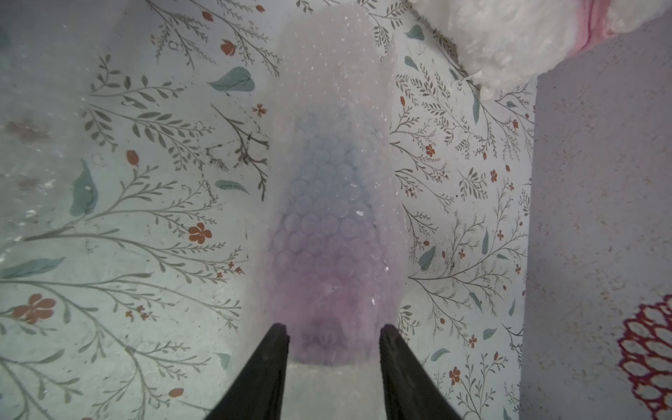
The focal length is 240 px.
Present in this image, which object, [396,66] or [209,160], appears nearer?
[209,160]

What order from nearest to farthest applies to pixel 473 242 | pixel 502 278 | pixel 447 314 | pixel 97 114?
pixel 97 114
pixel 447 314
pixel 473 242
pixel 502 278

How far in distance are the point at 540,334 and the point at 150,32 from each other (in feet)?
1.980

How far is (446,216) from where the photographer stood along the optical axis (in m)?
0.290

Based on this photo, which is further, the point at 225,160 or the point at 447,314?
the point at 447,314

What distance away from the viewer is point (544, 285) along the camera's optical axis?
39.4 cm

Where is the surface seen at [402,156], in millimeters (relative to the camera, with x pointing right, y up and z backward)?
(78, 51, -264)

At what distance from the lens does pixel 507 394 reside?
1.068ft

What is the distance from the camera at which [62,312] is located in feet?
0.454

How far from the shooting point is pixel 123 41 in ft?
0.522

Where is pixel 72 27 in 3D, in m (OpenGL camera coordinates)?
(-0.165, 0.105, -0.148)

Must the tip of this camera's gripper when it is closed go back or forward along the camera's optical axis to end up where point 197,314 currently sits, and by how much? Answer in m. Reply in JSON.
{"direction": "forward", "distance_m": 0.073}

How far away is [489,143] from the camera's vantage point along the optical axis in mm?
339

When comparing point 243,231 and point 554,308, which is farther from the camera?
point 554,308

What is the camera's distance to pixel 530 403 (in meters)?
0.375

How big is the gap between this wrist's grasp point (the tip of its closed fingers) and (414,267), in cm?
19.1

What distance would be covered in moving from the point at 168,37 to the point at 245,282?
0.585 feet

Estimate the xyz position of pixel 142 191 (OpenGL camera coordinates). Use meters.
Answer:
(-0.129, 0.009, -0.159)

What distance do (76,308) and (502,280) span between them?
444 millimetres

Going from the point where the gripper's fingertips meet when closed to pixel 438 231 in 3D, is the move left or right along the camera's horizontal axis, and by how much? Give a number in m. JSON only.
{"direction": "right", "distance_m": 0.127}

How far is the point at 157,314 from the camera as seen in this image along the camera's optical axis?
158 millimetres

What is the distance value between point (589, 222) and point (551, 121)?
191 mm

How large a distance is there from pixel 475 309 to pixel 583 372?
19.8 centimetres

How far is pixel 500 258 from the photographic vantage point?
13.16 inches

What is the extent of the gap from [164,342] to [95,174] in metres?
0.111

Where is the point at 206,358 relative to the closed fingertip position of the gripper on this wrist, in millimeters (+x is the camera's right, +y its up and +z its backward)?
(-92, -52, -74)

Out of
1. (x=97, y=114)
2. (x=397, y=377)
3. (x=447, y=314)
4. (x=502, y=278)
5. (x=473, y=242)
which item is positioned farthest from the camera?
(x=502, y=278)
